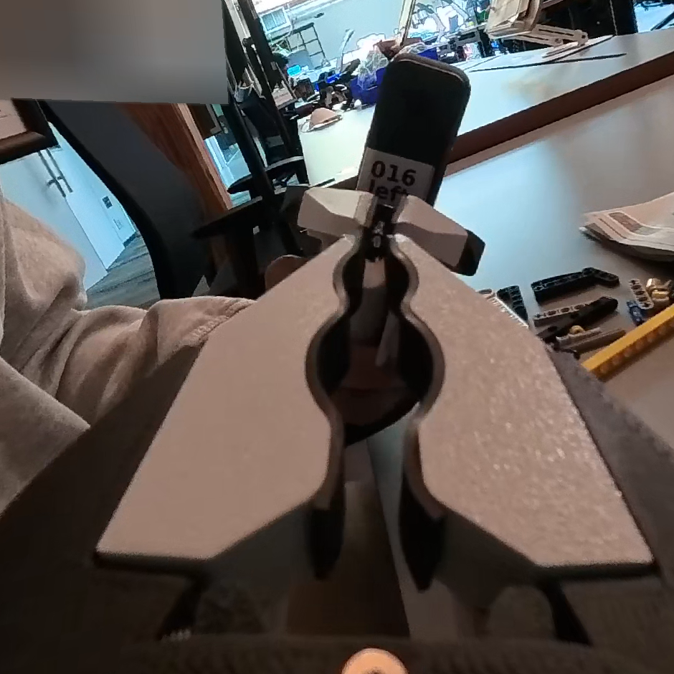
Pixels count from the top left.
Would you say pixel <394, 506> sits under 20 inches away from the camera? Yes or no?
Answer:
Yes.
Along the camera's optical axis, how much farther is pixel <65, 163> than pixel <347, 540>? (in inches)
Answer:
171 inches.
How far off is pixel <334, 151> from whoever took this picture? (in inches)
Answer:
46 inches.
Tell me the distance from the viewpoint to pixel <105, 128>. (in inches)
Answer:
49 inches.
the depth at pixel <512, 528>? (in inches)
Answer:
3 inches.
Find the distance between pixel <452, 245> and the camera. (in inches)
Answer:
8 inches.
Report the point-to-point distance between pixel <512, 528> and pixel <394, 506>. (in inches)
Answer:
8 inches.
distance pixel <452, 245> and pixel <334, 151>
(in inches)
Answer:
40 inches.
